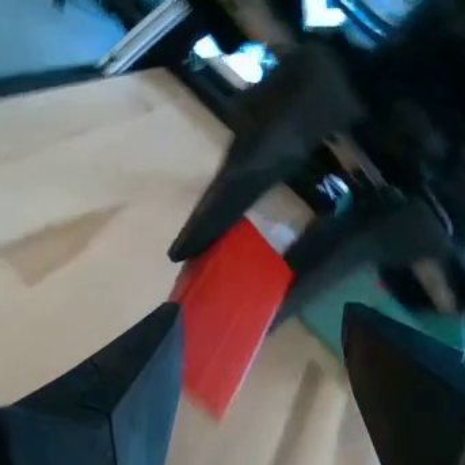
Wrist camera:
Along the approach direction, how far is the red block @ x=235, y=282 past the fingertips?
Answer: 0.026 m
